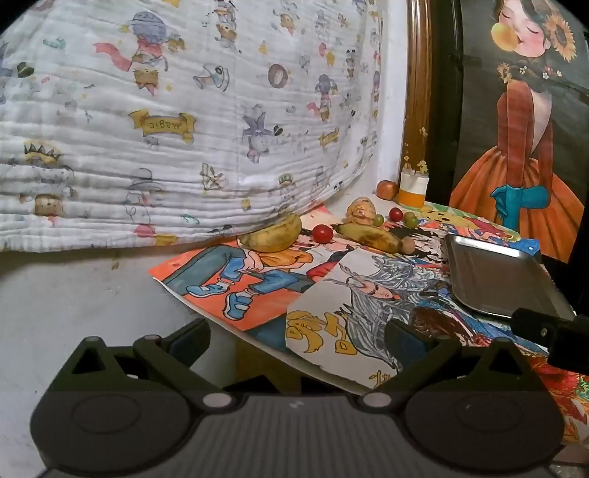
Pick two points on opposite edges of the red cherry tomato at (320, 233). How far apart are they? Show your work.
Actual size ≈ 3.5 cm
Opposite edges: (311, 232), (333, 235)
Size in pixels = sqrt((333 - 311)^2 + (235 - 232)^2) = 22 px
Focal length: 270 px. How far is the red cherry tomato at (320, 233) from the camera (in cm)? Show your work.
Distance = focal length * actual size / size in pixels = 270 * 3.5 / 22 = 43.0 cm
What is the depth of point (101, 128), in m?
0.173
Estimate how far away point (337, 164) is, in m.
0.548
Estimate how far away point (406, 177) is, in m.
0.711
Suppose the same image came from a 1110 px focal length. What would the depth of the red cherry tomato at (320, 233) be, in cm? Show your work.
Distance = focal length * actual size / size in pixels = 1110 * 3.5 / 22 = 176.6 cm
